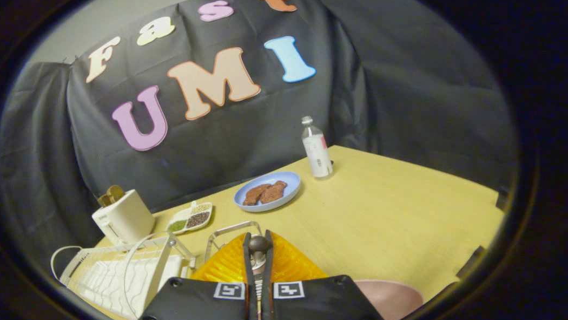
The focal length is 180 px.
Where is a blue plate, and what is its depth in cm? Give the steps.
Pixel: (289, 176)
Opposite edges: (235, 203), (300, 181)
Apparent span = sqrt((300 - 235)**2 + (203 - 181)**2) = 69 px
True span ~ 20.6 cm
Depth = focal length * true span / apparent span = 180 * 20.6 / 69 = 53.7 cm
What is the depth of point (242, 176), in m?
0.831
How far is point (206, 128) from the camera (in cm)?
74.5
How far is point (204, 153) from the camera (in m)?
0.776
